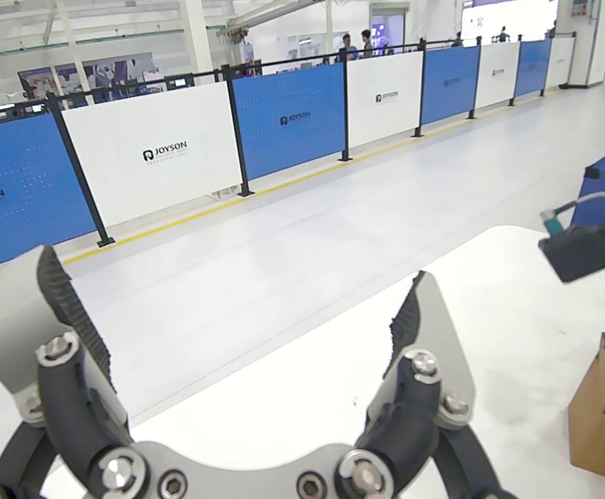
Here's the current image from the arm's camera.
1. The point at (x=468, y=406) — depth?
0.3 feet
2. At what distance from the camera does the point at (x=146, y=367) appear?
4.4 feet
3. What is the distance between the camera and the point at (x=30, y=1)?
14.9 feet
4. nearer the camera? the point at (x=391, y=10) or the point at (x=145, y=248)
The point at (x=145, y=248)
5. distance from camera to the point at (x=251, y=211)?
9.5 feet
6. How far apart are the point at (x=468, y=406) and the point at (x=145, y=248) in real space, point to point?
8.6 feet
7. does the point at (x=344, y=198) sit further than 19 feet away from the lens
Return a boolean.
False
